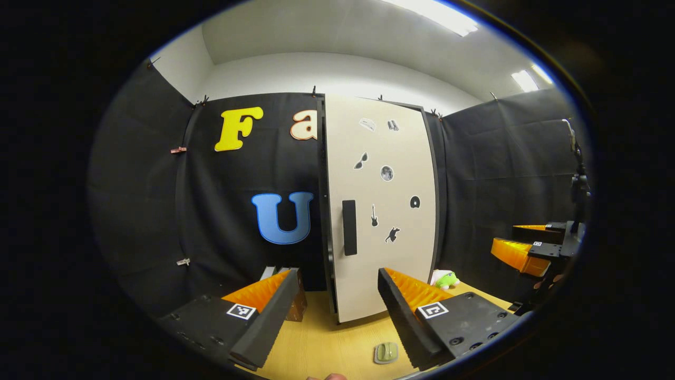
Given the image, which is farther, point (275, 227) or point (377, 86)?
point (377, 86)

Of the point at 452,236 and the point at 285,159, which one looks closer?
the point at 285,159

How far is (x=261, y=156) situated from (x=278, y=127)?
213mm

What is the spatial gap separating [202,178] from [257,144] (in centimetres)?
37.5

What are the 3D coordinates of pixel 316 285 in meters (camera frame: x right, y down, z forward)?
(-0.116, 0.623, 0.851)

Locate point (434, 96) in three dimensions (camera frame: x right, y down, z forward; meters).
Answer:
(0.908, -1.002, 1.112)

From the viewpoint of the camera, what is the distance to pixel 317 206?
88.2 centimetres

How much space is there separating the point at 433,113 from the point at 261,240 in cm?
160.5

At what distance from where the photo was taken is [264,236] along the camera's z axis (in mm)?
811

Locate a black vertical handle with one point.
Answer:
(349, 227)

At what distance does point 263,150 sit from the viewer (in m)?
0.83

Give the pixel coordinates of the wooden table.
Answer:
(316, 343)

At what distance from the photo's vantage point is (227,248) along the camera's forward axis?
28.65 inches

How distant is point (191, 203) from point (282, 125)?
710 mm

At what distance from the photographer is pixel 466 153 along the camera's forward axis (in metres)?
1.01

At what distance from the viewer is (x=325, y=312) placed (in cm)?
58.6

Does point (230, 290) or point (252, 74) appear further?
point (252, 74)

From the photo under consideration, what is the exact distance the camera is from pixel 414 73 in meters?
1.11

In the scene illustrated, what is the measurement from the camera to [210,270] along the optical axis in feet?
2.19
